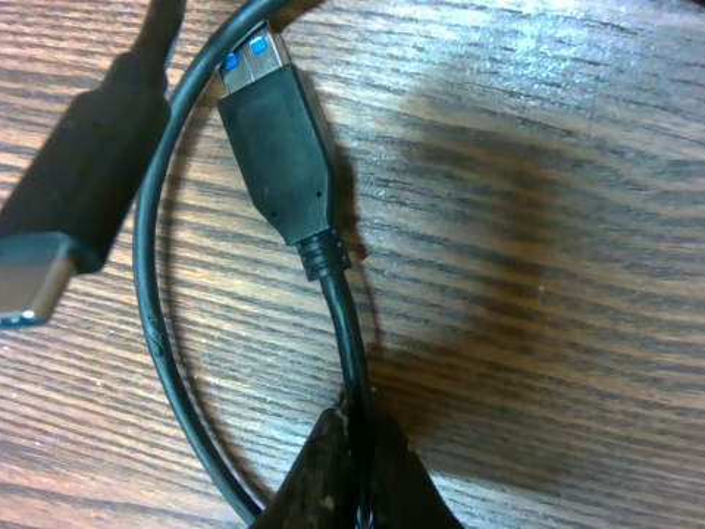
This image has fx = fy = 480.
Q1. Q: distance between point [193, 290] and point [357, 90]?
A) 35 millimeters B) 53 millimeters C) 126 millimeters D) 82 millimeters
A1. B

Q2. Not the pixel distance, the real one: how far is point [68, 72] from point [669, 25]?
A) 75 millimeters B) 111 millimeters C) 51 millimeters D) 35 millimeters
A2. B

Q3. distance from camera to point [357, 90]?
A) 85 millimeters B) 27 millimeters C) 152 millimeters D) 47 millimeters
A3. A

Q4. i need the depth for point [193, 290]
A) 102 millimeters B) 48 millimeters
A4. A

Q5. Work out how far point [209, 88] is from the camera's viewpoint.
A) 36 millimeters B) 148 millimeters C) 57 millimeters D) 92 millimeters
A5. D

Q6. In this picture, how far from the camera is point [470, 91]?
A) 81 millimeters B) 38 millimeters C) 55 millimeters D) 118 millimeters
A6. A

